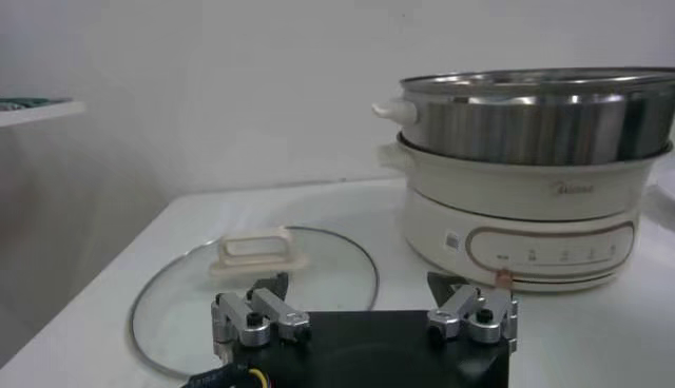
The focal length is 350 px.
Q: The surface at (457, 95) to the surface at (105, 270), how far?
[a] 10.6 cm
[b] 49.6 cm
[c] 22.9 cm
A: b
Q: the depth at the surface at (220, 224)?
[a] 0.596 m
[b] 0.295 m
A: a
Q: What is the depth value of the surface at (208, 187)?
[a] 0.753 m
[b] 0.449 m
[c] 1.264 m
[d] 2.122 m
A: a
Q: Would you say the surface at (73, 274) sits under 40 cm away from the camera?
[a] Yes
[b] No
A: b
